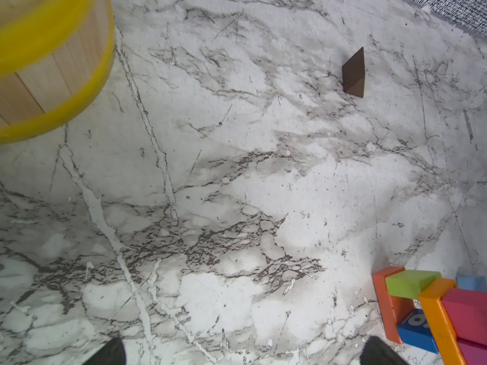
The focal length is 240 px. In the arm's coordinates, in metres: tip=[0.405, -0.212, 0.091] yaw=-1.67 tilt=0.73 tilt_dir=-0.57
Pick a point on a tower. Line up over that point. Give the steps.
Tower: pixel (446, 322)
Where the gripper would land: (195, 311)
Error right in the picture ≈ 0.173 m
Error up in the picture ≈ -0.010 m
Picture right, in the arm's axes = (cos(yaw), sin(yaw)) = (cos(-1.67), sin(-1.67)) = (-0.099, -0.995)
Picture up, in the arm's axes = (-sin(yaw), cos(yaw)) = (0.995, -0.099)
Move = error right * picture right + error up * picture up = 0.173 * (-0.099, -0.995) + (-0.010) * (0.995, -0.099) = (-0.027, -0.171) m
New position = tip + move = (0.405, -0.212) + (-0.027, -0.171) = (0.378, -0.383) m
Distance to move = sqrt((-0.027)^2 + (-0.171)^2) = 0.173 m
Already lined up (within 0.02 m)? 0.173 >= 0.02, so no
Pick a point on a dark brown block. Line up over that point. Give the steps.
Dark brown block: pixel (354, 73)
Where the gripper would land: (195, 311)
Error right in the picture ≈ 0.151 m
Error up in the picture ≈ 0.206 m
Picture right, in the arm's axes = (cos(yaw), sin(yaw)) = (cos(-1.67), sin(-1.67)) = (-0.099, -0.995)
Picture up, in the arm's axes = (-sin(yaw), cos(yaw)) = (0.995, -0.099)
Move = error right * picture right + error up * picture up = 0.151 * (-0.099, -0.995) + 0.206 * (0.995, -0.099) = (0.190, -0.171) m
New position = tip + move = (0.405, -0.212) + (0.190, -0.171) = (0.595, -0.383) m
Distance to move = sqrt(0.190^2 + (-0.171)^2) = 0.256 m
Already lined up (within 0.02 m)? 0.256 >= 0.02, so no
